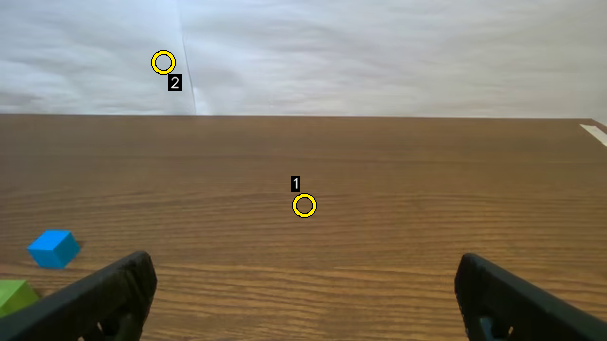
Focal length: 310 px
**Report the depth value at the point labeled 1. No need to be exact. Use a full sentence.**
The depth of the point labeled 1 is 40 centimeters.

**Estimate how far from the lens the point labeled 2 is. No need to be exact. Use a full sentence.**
From the viewpoint of this photo, the point labeled 2 is 58 centimeters away.

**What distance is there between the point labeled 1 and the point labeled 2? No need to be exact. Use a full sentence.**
A straight line from the point labeled 1 to the point labeled 2 would be 41 centimeters long.

